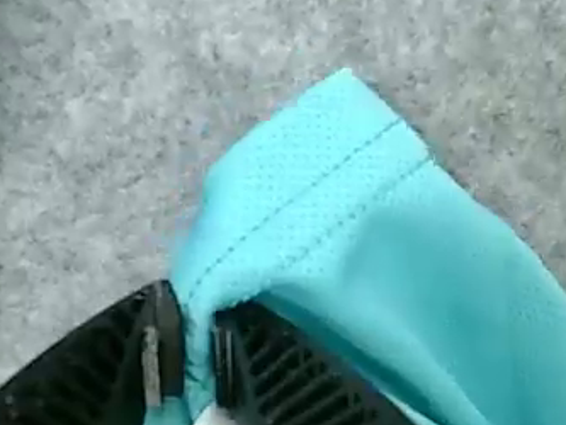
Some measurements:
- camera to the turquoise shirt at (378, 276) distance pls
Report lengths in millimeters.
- approx. 132 millimeters
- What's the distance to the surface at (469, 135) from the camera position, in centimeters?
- approx. 14.8 centimeters
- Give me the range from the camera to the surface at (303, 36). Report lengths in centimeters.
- approx. 14.2 centimeters
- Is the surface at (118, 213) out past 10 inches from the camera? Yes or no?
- no
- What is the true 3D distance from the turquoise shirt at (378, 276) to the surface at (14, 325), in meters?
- approx. 0.066 meters
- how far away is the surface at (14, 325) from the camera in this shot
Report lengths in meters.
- approx. 0.138 meters
